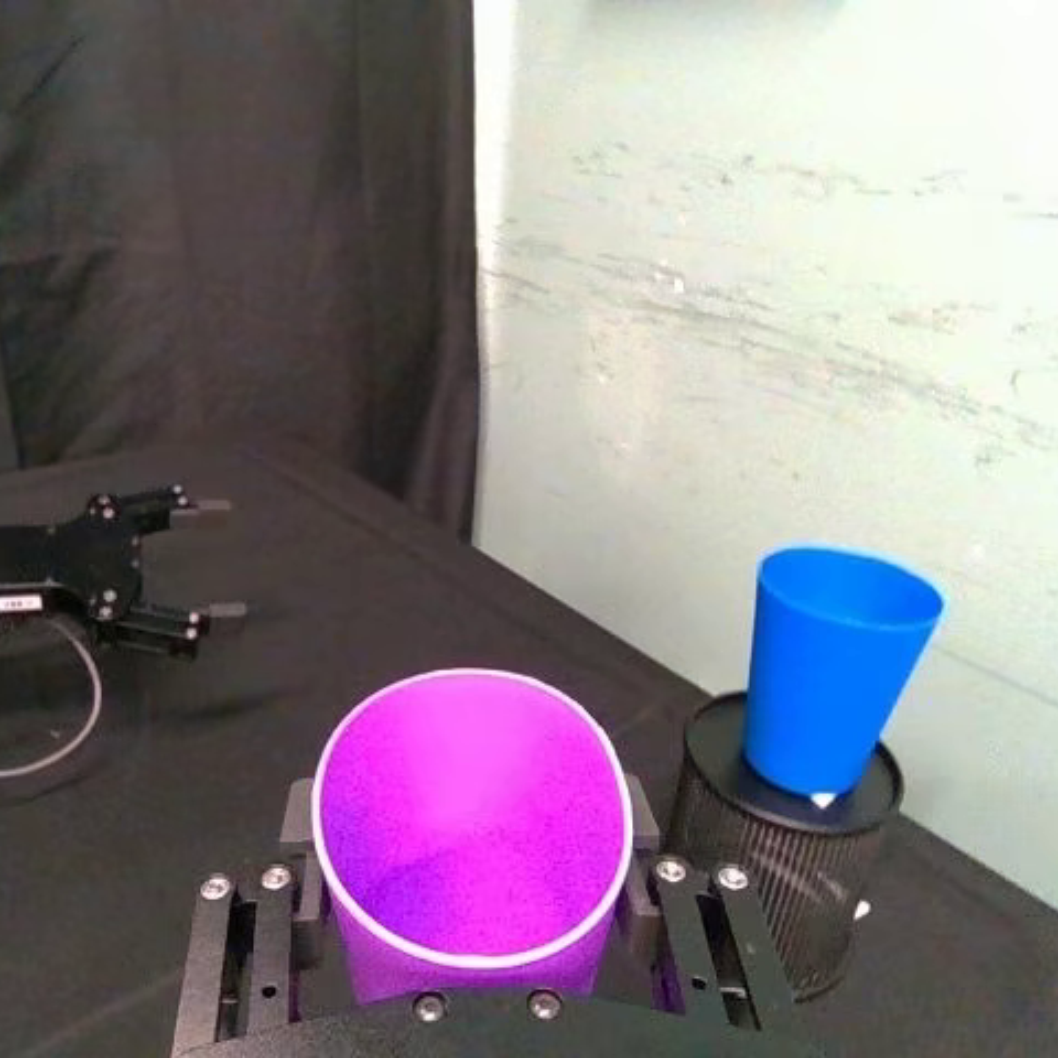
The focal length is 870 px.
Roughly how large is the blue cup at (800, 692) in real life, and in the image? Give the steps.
True span ≈ 9.5 cm
Edges: (761, 773), (868, 555)
Span in pixels = sqrt((868 - 761)^2 + (773 - 555)^2) = 243 px
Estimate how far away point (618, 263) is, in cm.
86.9
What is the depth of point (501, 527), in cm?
113.7
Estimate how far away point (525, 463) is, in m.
1.064
